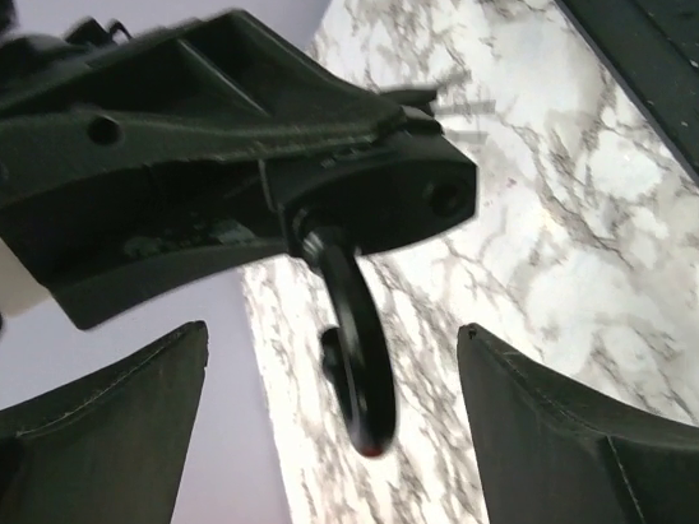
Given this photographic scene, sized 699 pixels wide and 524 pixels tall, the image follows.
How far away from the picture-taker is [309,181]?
0.126 meters

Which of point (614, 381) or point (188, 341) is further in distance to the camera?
point (614, 381)

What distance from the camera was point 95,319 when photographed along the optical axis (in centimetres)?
17.6

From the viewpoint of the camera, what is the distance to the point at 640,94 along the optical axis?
1.106 feet

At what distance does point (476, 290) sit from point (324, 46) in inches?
17.30

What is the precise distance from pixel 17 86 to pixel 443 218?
129mm

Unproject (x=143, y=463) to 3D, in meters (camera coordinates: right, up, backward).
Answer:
(-0.044, -0.043, -0.104)

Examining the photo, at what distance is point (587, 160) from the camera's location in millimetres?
367

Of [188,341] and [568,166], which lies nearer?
[188,341]

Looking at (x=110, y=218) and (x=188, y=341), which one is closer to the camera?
(x=188, y=341)

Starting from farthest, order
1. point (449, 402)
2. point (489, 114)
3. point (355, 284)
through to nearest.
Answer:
point (449, 402), point (489, 114), point (355, 284)

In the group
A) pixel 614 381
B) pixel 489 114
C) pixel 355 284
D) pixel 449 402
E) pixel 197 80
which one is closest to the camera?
pixel 355 284

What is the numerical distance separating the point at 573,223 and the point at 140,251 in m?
0.316

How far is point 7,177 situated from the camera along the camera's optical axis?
0.450ft

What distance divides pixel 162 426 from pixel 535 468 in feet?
0.267

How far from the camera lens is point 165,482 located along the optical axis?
116 millimetres

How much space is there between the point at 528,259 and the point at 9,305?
1.162ft

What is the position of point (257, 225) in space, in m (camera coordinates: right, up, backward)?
(-0.032, 0.013, -0.171)

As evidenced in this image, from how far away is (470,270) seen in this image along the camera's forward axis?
46.3 cm

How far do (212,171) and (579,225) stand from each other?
0.944ft

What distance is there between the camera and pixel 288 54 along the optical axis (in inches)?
6.29

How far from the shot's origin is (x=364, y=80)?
0.618m

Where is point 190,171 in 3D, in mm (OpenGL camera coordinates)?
(-58, 33, -184)
